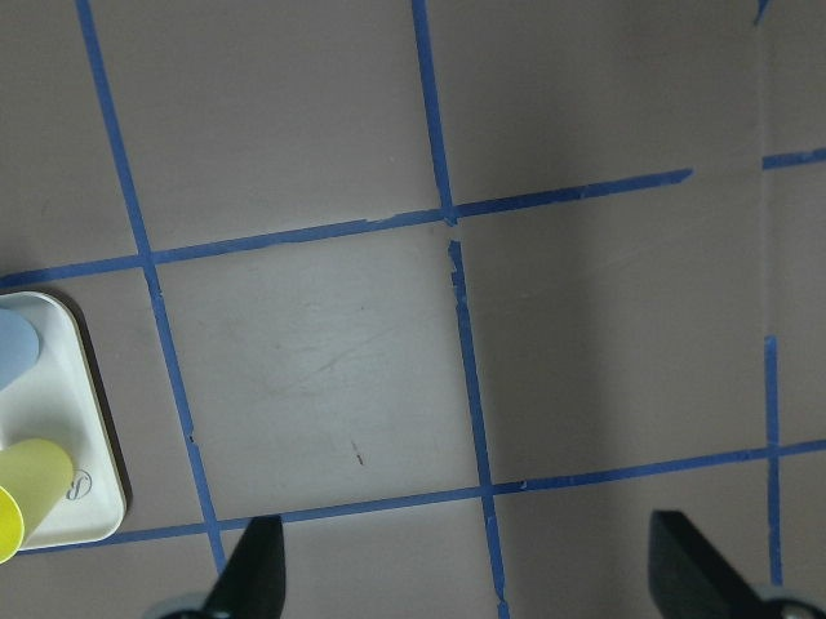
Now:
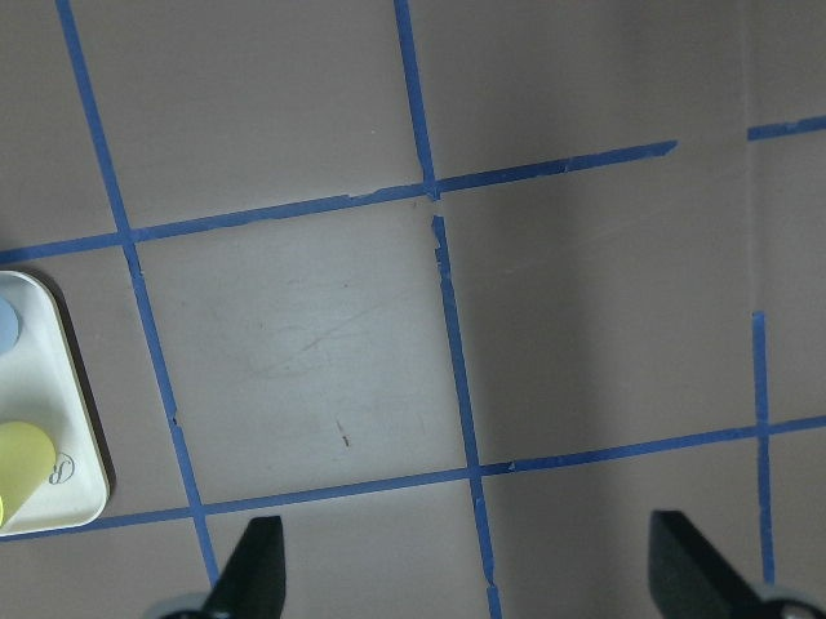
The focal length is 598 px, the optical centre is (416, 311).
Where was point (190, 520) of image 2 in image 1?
[205, 535]
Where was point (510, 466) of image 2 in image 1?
[522, 485]
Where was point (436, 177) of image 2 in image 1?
[454, 202]
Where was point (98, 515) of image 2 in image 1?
[115, 530]
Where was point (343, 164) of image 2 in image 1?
[362, 189]
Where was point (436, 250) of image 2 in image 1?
[453, 274]
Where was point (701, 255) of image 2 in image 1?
[714, 281]
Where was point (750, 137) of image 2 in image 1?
[765, 166]
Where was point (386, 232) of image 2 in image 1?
[403, 256]
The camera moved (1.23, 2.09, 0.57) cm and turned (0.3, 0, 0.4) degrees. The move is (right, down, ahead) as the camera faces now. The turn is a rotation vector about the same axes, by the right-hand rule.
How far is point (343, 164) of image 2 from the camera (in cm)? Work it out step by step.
Same point in image 1: (362, 189)
Lens distortion: small
Without the rotation = (362, 189) rotated by (-0.3, 0, -0.4) degrees = (361, 193)
Disparity in y = 193 - 164 = 29 px
Pixels from centre = 193 - 311 = -118 px
Depth = (focal length * move down - pixels from centre * move ahead) / disparity = (598 * 2.09 - (-118) * 0.57) / 29 = (1249.82 - (-67.26)) / 29 = 1317.08 / 29 = 45.4 cm
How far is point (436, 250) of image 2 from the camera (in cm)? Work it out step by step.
Same point in image 1: (453, 274)
Lens distortion: small
Without the rotation = (453, 274) rotated by (-0.3, 0, -0.4) degrees = (453, 277)
Disparity in y = 277 - 250 = 27 px
Pixels from centre = 277 - 311 = -34 px
Depth = (focal length * move down - pixels from centre * move ahead) / disparity = (598 * 2.09 - (-34) * 0.57) / 27 = (1249.82 - (-19.38)) / 27 = 1269.2 / 27 = 47.0 cm
